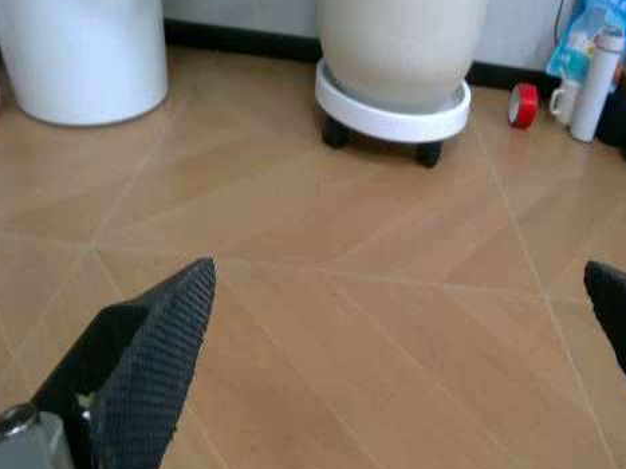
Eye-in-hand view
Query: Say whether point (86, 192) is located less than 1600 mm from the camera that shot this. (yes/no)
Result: Yes
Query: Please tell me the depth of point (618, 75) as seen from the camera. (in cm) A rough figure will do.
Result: 116 cm
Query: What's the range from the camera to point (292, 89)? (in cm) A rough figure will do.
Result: 132 cm
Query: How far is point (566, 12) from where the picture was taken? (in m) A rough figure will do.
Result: 1.34 m
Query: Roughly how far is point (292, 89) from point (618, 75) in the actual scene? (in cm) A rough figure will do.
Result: 94 cm
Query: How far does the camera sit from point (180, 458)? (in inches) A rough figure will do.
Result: 21 in
